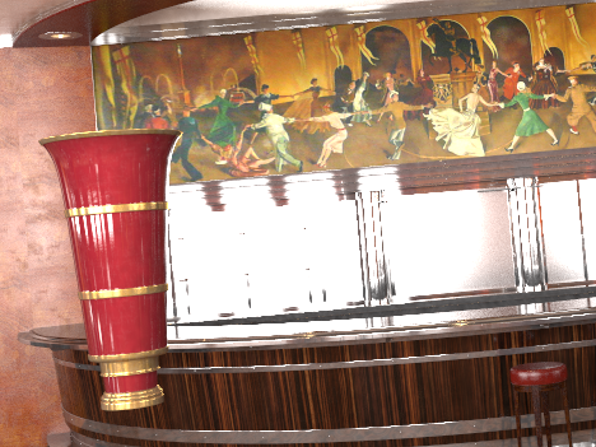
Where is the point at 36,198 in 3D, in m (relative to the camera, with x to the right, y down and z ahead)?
(-2.30, -0.23, 10.41)

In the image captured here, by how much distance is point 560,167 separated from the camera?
33.1ft

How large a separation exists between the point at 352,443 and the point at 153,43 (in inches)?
182

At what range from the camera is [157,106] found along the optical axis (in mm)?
10541

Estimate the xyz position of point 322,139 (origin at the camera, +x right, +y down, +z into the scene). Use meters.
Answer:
(0.23, -0.77, 10.36)

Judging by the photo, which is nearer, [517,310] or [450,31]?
[517,310]

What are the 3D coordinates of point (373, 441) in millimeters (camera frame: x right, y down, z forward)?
(503, 1432, 7489)

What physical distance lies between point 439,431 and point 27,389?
14.6 ft

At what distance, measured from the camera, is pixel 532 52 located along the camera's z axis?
33.2ft

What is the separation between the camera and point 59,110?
1047cm

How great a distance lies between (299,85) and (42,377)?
3449 mm

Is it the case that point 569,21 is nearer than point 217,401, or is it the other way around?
point 217,401

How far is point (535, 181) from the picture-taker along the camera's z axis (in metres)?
10.2

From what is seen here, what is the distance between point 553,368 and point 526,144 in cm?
386

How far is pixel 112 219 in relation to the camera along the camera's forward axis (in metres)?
3.12

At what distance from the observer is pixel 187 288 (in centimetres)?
1071

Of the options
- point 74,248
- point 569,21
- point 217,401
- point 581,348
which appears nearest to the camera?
point 74,248

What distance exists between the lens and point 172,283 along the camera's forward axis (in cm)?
1073

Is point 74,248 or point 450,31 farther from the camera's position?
point 450,31

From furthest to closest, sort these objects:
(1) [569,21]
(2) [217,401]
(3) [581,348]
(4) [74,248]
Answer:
1. (1) [569,21]
2. (2) [217,401]
3. (3) [581,348]
4. (4) [74,248]

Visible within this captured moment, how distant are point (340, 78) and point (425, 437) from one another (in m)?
4.03

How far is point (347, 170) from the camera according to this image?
10.3 meters

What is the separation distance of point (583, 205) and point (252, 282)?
3161 millimetres
